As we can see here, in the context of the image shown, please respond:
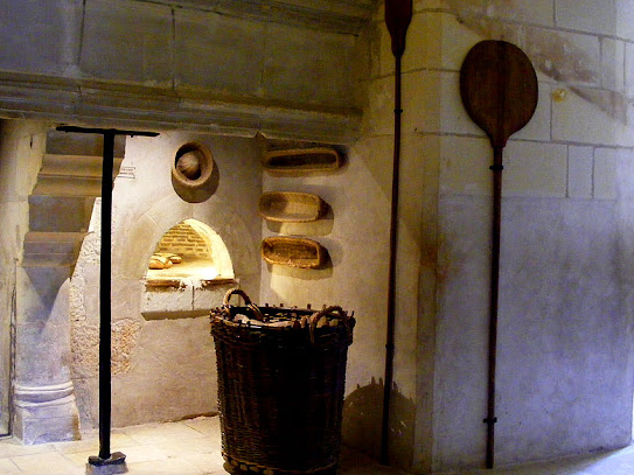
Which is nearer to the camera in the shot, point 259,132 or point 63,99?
point 63,99

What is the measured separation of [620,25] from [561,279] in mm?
1522

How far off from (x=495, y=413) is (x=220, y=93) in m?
2.22

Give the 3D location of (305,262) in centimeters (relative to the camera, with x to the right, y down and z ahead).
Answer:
(-7, 15, 491)

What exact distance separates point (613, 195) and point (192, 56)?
2.51 meters

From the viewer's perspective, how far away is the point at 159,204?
513 cm

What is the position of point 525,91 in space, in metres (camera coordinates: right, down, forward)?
(1.12, -0.79, 4.30)

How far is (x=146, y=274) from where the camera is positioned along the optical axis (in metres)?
5.13

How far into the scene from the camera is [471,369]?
421 cm

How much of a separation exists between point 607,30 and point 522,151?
928mm

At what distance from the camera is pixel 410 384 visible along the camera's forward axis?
4163 mm

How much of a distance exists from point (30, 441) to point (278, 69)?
2.55 meters

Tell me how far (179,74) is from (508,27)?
1.78m

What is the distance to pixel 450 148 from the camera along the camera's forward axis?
4.13 m

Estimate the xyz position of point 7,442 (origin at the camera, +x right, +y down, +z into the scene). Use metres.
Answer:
(-1.80, 1.20, 4.62)

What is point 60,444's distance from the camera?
4.61 meters

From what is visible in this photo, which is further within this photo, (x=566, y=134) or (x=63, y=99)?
(x=566, y=134)

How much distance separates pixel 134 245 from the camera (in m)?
5.06

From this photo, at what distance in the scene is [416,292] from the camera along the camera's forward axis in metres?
4.15

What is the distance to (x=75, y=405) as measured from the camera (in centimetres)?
483
